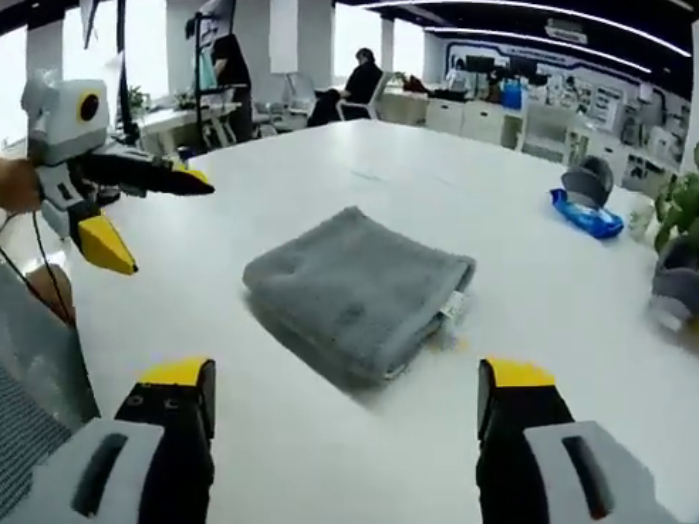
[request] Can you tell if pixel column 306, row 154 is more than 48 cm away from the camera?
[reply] yes
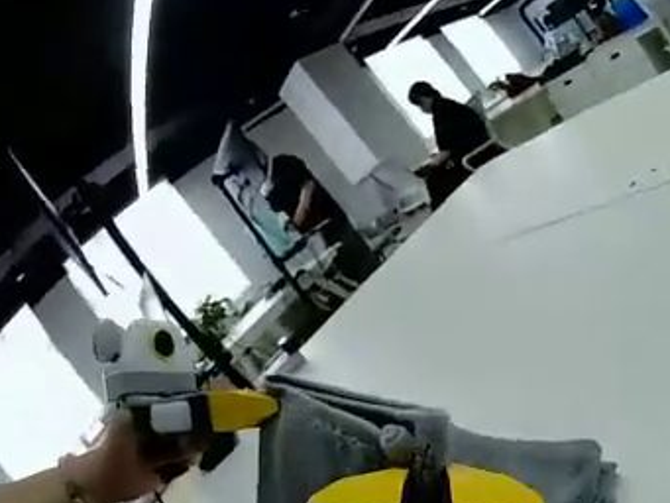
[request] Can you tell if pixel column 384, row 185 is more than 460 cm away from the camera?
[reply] no
